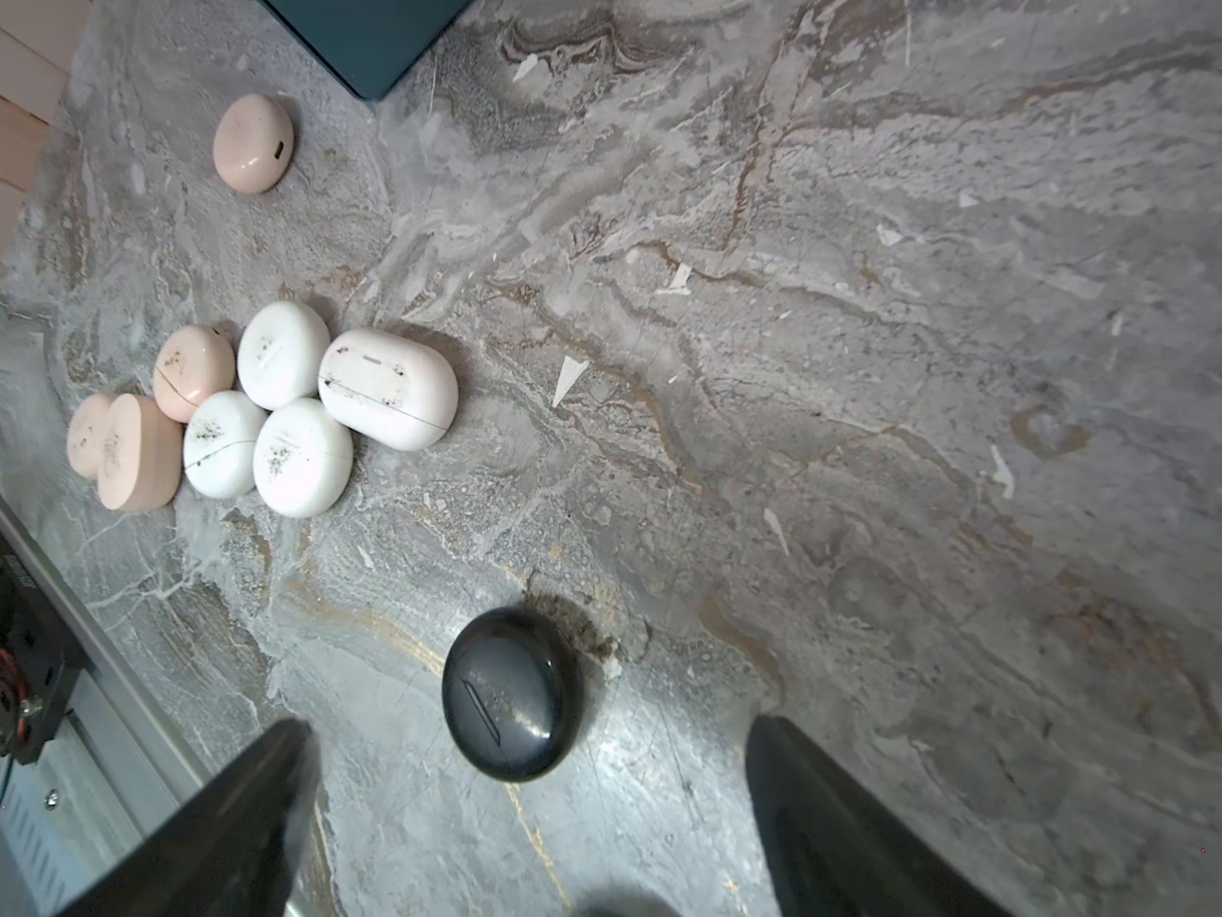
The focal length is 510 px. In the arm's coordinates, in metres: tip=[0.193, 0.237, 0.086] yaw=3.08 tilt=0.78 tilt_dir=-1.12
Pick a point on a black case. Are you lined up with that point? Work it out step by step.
Black case: at (512, 693)
Spot straight below the gripper: (644, 668)
Gap right in the picture ~ -0.037 m
Gap up in the picture ~ -0.007 m
Picture right, in the arm's axes = (cos(yaw), sin(yaw)) = (cos(3.08), sin(3.08)) = (-0.998, 0.062)
Picture up, in the arm's axes = (-sin(yaw), cos(yaw)) = (-0.062, -0.998)
Move = gap right * picture right + gap up * picture up = -0.037 * (-0.998, 0.062) + (-0.007) * (-0.062, -0.998) = (0.037, 0.005) m
Target = tip + move = (0.193, 0.237) + (0.037, 0.005) = (0.230, 0.242) m
Distance to move = sqrt(0.037**2 + 0.005**2) = 0.037 m
Lined up (within 0.02 m)? 0.037 >= 0.02, so no
